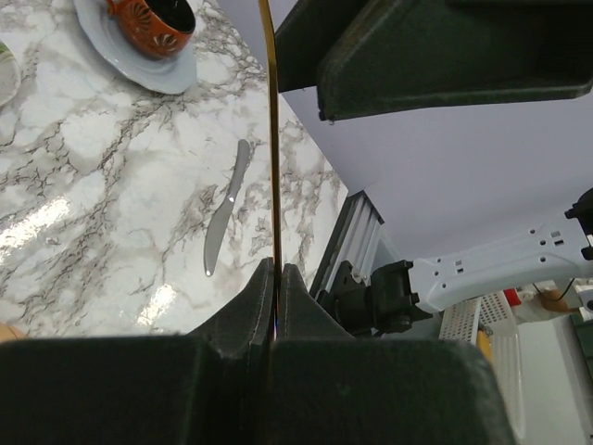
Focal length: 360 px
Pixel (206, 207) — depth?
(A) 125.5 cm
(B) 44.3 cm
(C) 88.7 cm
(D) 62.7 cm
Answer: (B) 44.3 cm
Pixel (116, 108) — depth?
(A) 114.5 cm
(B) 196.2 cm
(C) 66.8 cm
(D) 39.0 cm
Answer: (D) 39.0 cm
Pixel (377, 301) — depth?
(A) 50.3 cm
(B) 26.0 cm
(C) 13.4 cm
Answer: (A) 50.3 cm
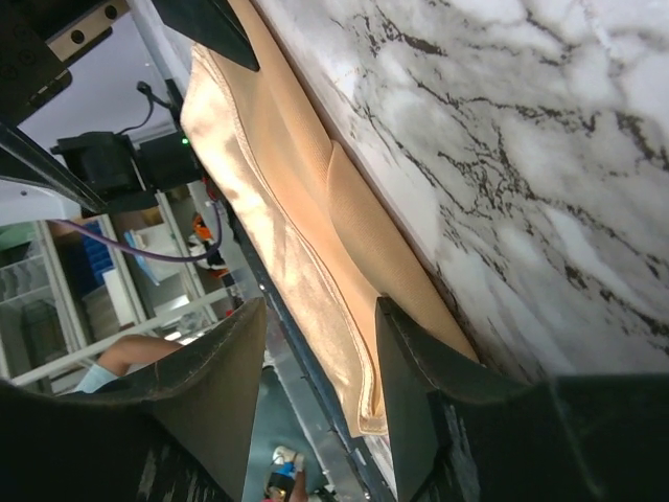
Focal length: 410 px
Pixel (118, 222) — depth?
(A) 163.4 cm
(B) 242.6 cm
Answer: (B) 242.6 cm
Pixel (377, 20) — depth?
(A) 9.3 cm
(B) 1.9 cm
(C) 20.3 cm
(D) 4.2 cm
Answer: (A) 9.3 cm
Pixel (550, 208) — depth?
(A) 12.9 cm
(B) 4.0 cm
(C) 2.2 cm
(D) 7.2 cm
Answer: (D) 7.2 cm
